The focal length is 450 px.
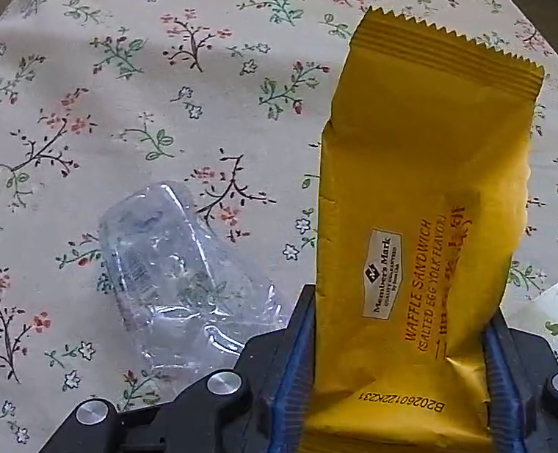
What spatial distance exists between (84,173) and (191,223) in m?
0.07

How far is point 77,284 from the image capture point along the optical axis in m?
0.23

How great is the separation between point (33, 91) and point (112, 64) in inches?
2.38

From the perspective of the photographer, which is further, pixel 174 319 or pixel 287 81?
pixel 287 81

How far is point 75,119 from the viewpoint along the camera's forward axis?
0.26m

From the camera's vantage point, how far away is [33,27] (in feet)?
0.89

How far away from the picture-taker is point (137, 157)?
25.7 cm

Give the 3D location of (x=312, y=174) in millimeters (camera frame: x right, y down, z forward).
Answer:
(20, -31, 275)

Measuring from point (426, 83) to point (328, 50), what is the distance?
0.747 ft

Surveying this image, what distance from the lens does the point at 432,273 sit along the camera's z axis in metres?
0.10

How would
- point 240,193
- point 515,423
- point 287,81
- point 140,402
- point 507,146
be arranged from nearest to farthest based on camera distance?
1. point 515,423
2. point 507,146
3. point 140,402
4. point 240,193
5. point 287,81

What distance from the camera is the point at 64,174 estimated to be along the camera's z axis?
0.25m

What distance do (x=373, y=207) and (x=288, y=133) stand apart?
0.627 feet

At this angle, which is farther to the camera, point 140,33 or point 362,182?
point 140,33

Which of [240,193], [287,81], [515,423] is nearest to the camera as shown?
[515,423]

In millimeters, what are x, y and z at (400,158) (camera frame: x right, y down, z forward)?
(27, -15, 99)

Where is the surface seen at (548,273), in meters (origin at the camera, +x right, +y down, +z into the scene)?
(0.184, 0.036, 0.273)

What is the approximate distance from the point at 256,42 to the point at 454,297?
24.6 centimetres

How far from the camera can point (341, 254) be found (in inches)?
3.99

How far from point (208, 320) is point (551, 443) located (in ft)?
0.63

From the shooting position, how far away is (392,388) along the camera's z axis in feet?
0.31

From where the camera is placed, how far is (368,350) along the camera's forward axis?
0.323 feet

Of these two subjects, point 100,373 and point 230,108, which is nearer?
point 100,373
